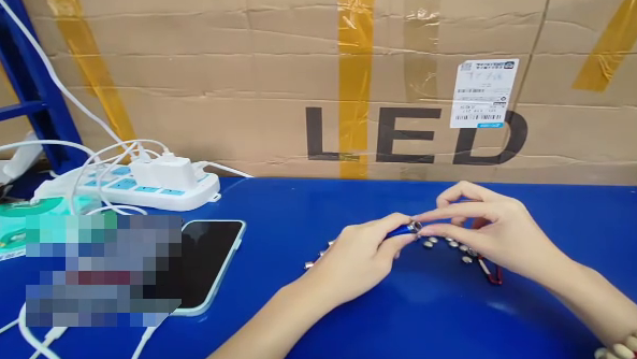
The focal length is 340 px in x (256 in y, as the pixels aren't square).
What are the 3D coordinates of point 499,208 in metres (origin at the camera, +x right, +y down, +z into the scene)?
(0.152, 0.031, 0.287)

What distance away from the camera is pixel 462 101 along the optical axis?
46.2 cm

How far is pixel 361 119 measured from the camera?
50.2 centimetres

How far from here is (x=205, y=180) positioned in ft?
1.699

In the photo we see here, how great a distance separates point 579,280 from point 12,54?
0.718 metres

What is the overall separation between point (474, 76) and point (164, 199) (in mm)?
472

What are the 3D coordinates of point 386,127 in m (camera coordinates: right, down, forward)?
(0.106, -0.107, 0.507)

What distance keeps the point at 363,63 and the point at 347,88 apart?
0.050 metres

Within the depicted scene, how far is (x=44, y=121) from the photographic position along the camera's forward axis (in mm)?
524

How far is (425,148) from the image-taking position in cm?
52.3

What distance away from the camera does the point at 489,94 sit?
0.448m

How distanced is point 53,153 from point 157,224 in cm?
31.3

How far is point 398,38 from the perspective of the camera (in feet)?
1.344

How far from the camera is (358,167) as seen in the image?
0.561 metres

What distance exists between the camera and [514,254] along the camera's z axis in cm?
27.7

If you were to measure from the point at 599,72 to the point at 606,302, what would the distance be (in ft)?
1.239

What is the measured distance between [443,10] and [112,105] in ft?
1.675

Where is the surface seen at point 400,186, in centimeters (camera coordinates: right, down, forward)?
(14.1, 1.4, 58.5)
